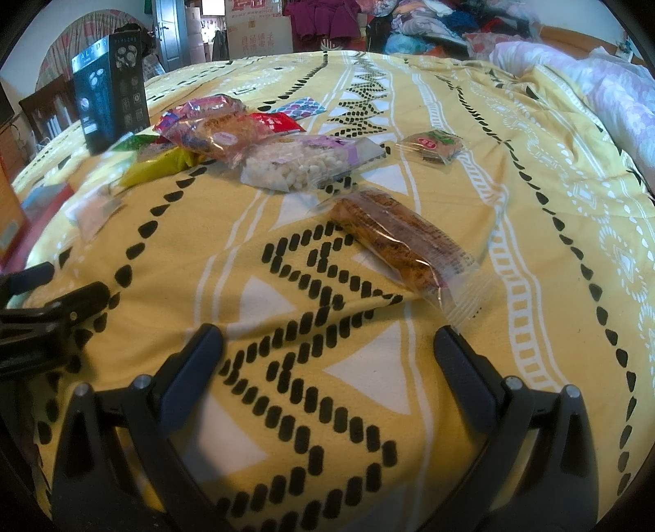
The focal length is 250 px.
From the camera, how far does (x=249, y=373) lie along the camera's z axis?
86mm

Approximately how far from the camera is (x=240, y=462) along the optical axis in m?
0.06

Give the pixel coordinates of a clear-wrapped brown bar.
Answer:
(392, 241)

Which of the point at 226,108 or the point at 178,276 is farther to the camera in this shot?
the point at 226,108

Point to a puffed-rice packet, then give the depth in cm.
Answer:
[302,163], 15.9 cm

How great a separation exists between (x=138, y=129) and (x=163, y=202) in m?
0.25

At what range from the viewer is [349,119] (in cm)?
26.6

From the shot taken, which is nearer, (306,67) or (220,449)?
(220,449)

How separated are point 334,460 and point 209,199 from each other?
16.6 centimetres

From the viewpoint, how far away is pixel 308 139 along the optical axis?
17.8 centimetres

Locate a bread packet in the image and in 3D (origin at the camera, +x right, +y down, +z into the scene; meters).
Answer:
(213, 131), at (-0.089, -0.105, 0.171)

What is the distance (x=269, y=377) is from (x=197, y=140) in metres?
0.18

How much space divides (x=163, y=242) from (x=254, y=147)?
0.10 m

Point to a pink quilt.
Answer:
(614, 93)

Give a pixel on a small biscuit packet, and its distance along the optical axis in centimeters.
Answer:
(433, 145), 19.7 centimeters

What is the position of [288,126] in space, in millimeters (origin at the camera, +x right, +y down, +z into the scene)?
(-37, -142, 238)

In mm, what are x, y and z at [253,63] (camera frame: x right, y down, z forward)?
(-233, -660, 629)

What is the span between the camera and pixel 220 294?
0.11 m

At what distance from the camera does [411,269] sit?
105 mm

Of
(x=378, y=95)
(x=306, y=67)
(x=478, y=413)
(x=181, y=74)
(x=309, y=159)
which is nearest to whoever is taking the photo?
(x=478, y=413)

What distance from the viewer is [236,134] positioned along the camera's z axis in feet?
0.58

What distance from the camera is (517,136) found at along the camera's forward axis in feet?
0.83
